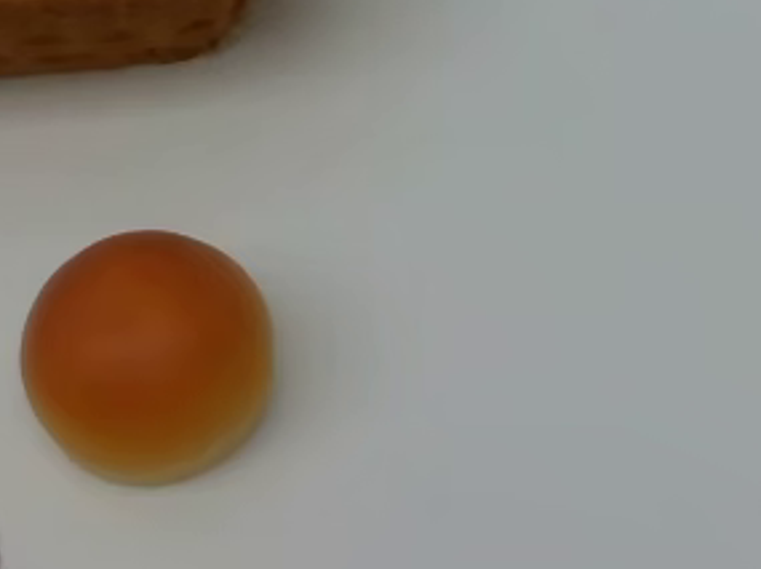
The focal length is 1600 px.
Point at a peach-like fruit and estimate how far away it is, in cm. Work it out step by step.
Position in the image: (148, 356)
Edge pixels: (36, 413), (263, 299)
Span in pixels = sqrt((263 - 36)^2 + (413 - 299)^2) = 254 px
Real span ≈ 6.6 cm
Distance from the camera = focal length * real span / span in pixels = 1600 * 6.6 / 254 = 41.6 cm
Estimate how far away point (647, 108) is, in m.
0.535
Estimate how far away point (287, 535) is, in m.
0.429
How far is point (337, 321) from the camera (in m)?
0.477
